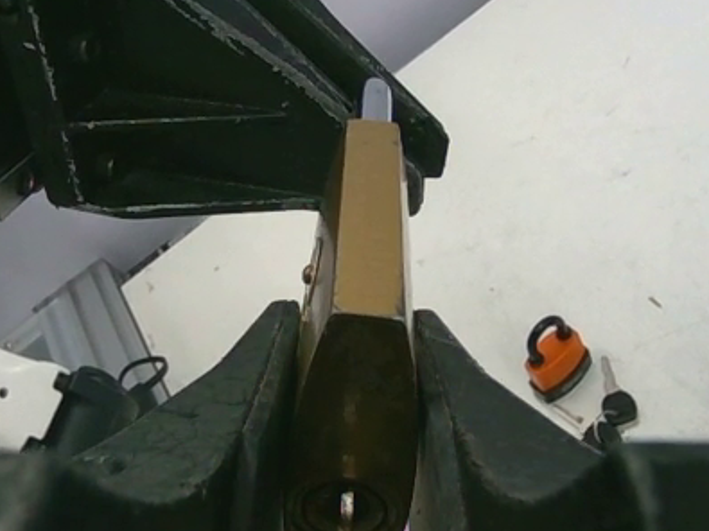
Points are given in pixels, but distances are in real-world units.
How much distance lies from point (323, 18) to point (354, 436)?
0.111 meters

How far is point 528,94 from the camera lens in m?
0.727

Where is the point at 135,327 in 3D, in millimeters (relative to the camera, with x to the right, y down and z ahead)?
(-212, 59, 763)

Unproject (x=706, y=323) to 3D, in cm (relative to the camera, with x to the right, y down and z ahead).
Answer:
(24.2, 4.0, 53.3)

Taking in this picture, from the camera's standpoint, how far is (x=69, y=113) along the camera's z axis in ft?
0.548

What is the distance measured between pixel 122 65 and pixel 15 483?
0.490ft

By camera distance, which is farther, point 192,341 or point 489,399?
point 192,341

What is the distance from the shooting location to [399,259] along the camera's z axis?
0.101 meters

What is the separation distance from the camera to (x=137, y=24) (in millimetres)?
164

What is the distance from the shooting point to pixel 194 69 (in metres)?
0.168

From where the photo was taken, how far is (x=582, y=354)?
1.755 ft

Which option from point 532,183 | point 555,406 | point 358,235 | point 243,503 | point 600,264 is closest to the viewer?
point 243,503

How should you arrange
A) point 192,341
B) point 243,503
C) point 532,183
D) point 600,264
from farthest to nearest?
point 192,341
point 532,183
point 600,264
point 243,503

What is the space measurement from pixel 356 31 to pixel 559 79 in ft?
0.753

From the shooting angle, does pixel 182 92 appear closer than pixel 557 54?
Yes

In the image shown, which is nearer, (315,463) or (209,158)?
(315,463)

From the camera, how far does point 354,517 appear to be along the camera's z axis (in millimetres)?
102

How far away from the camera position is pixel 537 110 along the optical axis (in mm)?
712

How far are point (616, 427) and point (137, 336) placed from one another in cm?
45.1

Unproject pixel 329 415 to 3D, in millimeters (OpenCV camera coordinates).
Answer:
(-3, 18, 96)

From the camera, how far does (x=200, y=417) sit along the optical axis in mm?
91

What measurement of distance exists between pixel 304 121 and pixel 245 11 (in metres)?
0.026

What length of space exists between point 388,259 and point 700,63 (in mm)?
660
